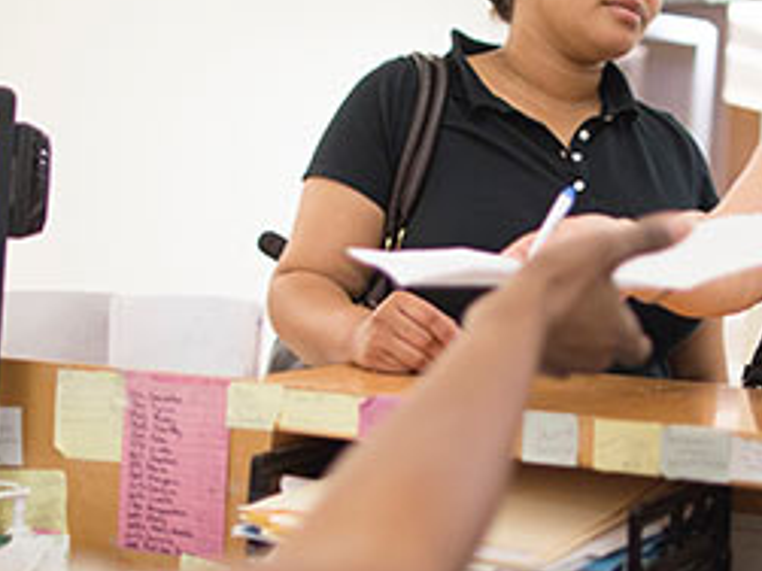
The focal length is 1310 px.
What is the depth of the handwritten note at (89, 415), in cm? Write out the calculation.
Edge pixels: (89, 368), (89, 462)
Actual span: about 9.3 cm
Apparent span = 462 - 368 = 94 px
Distance from the camera = focal length * actual span / apparent span = 1310 * 9.3 / 94 = 129.6 cm
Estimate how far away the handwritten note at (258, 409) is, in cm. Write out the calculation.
Edge pixels: (227, 402), (281, 402)
Actual span: about 4.5 cm
Apparent span = 281 - 227 = 54 px
Distance from the camera = focal length * actual span / apparent span = 1310 * 4.5 / 54 = 109.2 cm
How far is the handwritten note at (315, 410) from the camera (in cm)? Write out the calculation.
Edge pixels: (278, 409), (359, 418)
Actual span: about 6.6 cm
Apparent span = sqrt((359 - 278)^2 + (418 - 409)^2) = 81 px
Distance from the camera = focal length * actual span / apparent span = 1310 * 6.6 / 81 = 106.7 cm
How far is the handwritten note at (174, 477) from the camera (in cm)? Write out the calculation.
Edge pixels: (180, 376), (173, 557)
Actual span: about 17.2 cm
Apparent span = sqrt((180 - 173)^2 + (557 - 376)^2) = 181 px
Distance from the camera = focal length * actual span / apparent span = 1310 * 17.2 / 181 = 124.5 cm
